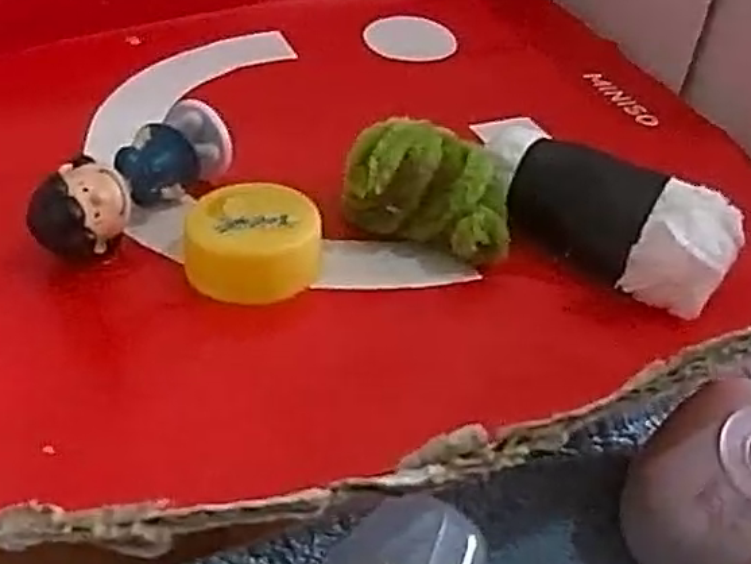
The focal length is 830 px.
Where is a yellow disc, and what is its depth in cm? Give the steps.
Location: (251, 242)
Endpoints: (184, 244), (321, 244)
Size in pixels = 321 − 184 = 137 px
True size ≈ 2.9 cm
Depth = focal length × true size ÷ size in pixels = 830 × 2.9 ÷ 137 = 17.6 cm
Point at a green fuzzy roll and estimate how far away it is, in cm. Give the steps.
Location: (424, 186)
Endpoints: (347, 163), (506, 210)
Size in pixels = √((506 − 347)² + (210 − 163)²) = 166 px
True size ≈ 3.8 cm
Depth = focal length × true size ÷ size in pixels = 830 × 3.8 ÷ 166 = 19.0 cm
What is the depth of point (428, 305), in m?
0.18
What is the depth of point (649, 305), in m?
0.18
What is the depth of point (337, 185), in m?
0.20
